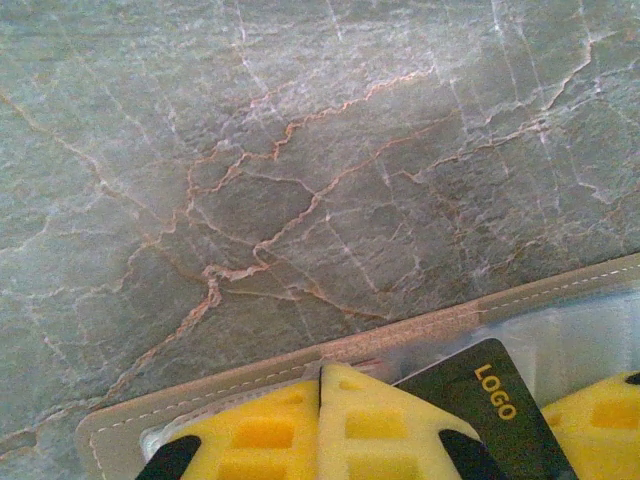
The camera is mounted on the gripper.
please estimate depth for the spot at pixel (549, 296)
10.8 centimeters
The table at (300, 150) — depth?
8.7 centimeters
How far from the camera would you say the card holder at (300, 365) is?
9.6 centimeters
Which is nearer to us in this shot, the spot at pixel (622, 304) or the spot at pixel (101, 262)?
The spot at pixel (101, 262)
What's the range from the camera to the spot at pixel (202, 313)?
9.1 centimeters
